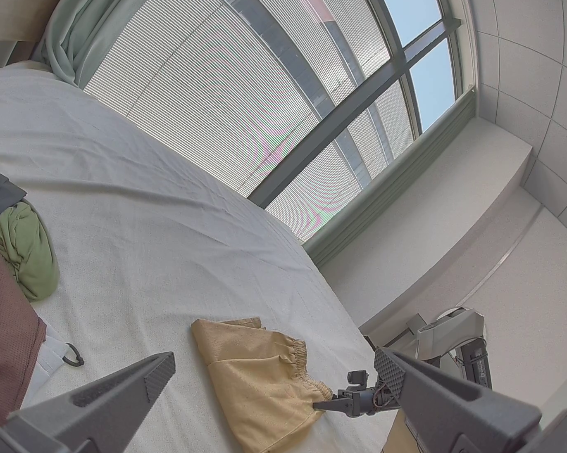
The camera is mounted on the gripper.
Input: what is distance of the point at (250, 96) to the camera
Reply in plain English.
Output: The point at (250, 96) sits about 3.8 ft away.
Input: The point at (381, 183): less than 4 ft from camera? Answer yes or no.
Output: No.
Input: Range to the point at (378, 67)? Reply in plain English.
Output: Its depth is about 4.6 ft.
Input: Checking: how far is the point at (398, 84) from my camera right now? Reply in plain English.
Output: I'd say 5.2 ft.
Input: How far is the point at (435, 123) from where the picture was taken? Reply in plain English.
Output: 6.1 ft from the camera.
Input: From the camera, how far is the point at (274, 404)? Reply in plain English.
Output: Estimated at 0.9 ft.
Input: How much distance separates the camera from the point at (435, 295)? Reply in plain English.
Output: That's 7.1 ft.
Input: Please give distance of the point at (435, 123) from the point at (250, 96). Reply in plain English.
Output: Estimated: 6.3 ft.
